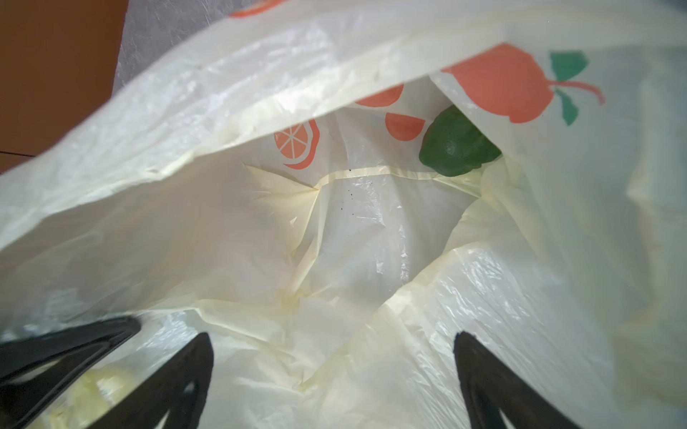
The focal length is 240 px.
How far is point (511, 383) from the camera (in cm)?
6.7
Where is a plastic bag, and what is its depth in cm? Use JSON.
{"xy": [323, 204], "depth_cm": 31.5}
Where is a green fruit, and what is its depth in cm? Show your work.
Pixel: (456, 149)
Edges: (430, 125), (473, 168)
Apparent size = sqrt((473 - 430)^2 + (168 - 125)^2) = 61 px
Real size: about 5.8 cm
Depth = focal length * real size / apparent size = 240 * 5.8 / 61 = 22.8 cm
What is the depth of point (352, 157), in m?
0.303
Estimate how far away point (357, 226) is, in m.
0.301
